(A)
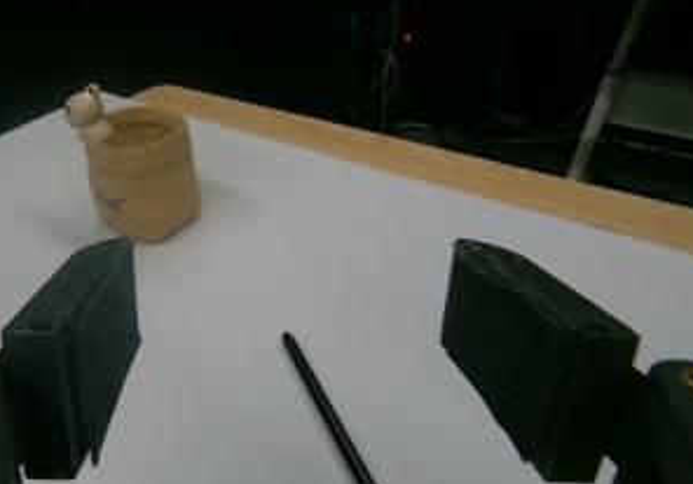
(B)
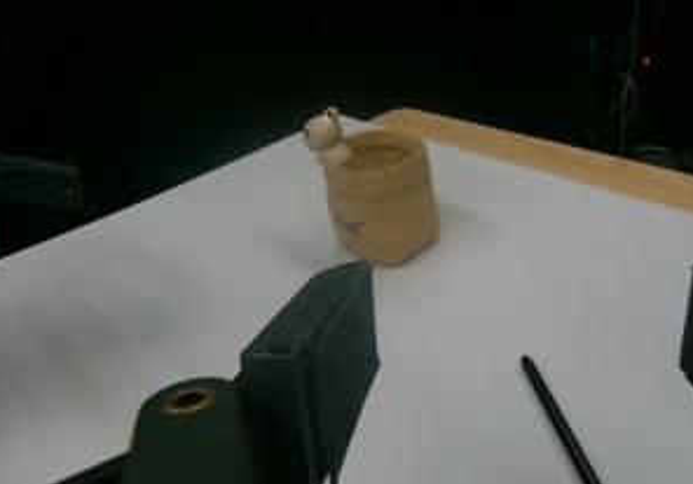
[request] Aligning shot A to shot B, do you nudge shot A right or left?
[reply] right
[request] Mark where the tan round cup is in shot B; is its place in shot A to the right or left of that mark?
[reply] left
